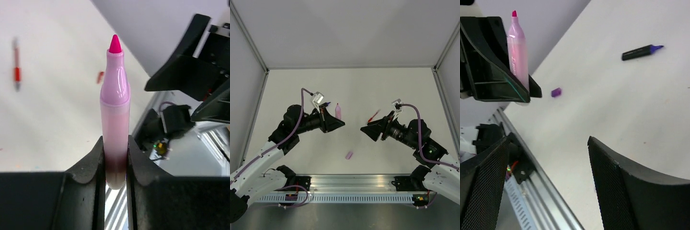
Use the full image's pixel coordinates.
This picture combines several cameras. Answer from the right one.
Camera view: the dark purple pen near (x=641, y=51) left or right of the gripper? Answer: right
How much further along its pointing direction must the tool tip go to reach the level of the dark purple pen near (x=641, y=51) in centimetres? Leave out the unit. Answer: 33.2
